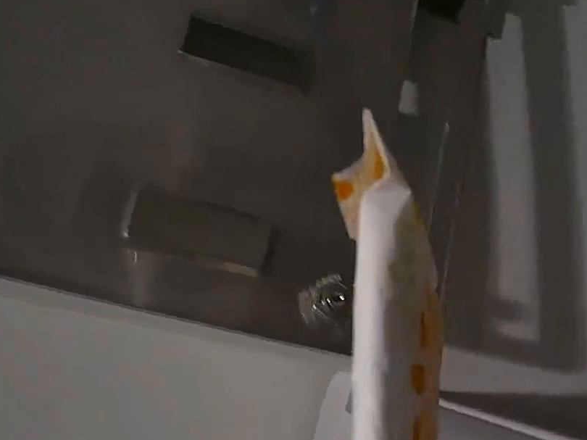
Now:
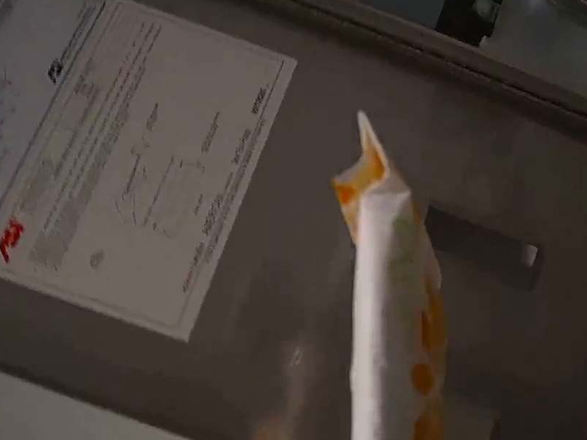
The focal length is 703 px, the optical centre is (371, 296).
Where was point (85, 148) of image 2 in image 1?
out of view
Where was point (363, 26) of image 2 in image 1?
out of view
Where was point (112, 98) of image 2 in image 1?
out of view
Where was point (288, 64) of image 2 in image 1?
out of view
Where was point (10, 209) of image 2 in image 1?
out of view
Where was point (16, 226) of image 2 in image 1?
out of view
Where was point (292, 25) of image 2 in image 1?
out of view
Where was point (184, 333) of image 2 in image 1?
out of view
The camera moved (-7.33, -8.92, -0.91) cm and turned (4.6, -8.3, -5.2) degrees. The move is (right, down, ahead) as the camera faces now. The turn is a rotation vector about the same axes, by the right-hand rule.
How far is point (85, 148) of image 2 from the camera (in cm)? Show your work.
In image 1: out of view, so can't triangulate
Estimated depth ≈ 43.8 cm
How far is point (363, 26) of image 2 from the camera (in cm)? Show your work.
In image 1: out of view, so can't triangulate
Estimated depth ≈ 48.8 cm
